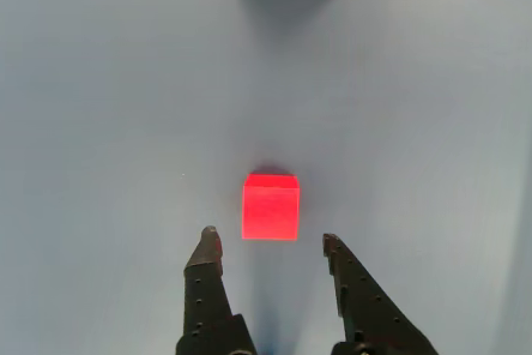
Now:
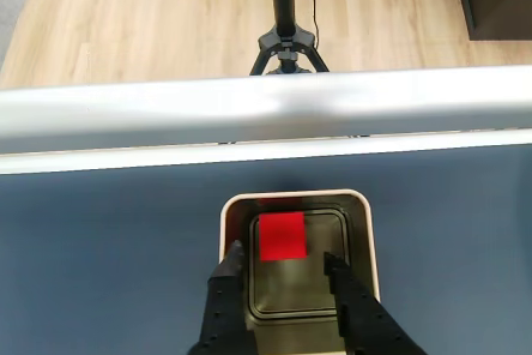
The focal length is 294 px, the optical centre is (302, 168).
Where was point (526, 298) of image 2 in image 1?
out of view
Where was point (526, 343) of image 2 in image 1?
out of view
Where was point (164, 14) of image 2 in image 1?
out of view
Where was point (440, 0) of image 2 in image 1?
out of view
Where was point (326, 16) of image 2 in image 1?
out of view
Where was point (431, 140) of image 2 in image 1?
out of view
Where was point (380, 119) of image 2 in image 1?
out of view
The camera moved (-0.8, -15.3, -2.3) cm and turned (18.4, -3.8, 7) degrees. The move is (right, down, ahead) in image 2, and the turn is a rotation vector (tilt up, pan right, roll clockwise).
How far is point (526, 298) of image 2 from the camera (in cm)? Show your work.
Same point in image 1: out of view, so can't triangulate
Depth ≈ 22.6 cm
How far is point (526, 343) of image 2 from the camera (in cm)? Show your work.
Same point in image 1: out of view, so can't triangulate
Depth ≈ 21.9 cm
